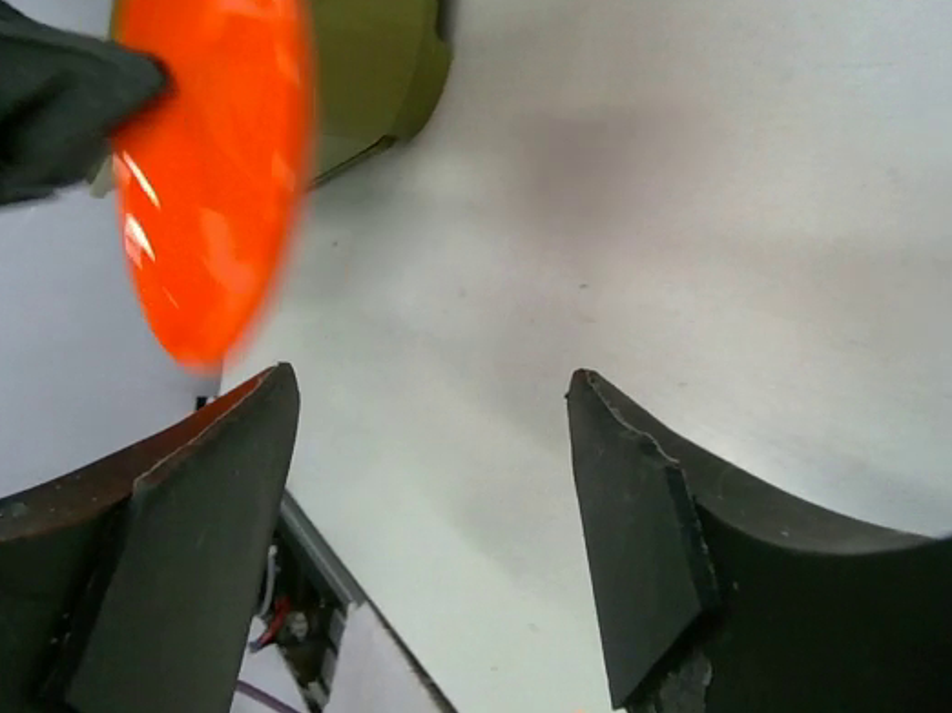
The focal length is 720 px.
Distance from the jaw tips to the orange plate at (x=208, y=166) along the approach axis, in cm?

10.0 cm.

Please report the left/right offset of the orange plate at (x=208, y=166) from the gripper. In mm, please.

77 mm left.

